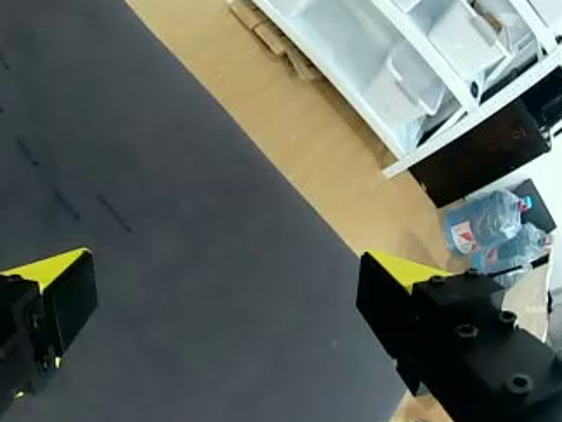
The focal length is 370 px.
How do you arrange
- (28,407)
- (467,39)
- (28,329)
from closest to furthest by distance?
(28,329) → (28,407) → (467,39)

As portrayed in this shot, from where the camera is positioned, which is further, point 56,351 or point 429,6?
point 429,6

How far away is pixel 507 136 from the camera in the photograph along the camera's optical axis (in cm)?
133.0

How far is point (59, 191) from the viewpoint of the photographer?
30.2 cm

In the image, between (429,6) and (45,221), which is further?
(429,6)

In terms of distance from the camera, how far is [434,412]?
120.0 centimetres

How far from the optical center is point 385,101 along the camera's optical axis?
4.742 ft

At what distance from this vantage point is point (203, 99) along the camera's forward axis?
415mm

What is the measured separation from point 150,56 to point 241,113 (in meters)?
0.974

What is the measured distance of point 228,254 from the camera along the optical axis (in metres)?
0.377

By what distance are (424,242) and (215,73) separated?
3.900ft

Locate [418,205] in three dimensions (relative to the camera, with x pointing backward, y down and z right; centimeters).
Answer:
(-169.0, -0.1, 66.3)

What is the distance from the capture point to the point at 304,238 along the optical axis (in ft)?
1.414

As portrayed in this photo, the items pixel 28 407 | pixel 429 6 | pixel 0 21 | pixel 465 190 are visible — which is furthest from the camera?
pixel 465 190

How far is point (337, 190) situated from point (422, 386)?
4.614 ft

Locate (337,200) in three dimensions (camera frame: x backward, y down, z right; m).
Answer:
(-1.454, -0.037, 0.223)

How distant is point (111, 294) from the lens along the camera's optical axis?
0.304 m

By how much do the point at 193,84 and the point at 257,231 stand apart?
192mm

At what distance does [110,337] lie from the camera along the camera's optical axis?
29.2cm

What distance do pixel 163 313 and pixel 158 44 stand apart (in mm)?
317

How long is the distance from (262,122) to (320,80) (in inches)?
16.77

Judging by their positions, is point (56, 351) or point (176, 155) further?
point (176, 155)

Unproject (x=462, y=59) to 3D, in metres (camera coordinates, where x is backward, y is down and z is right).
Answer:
(-1.145, -0.508, 0.681)
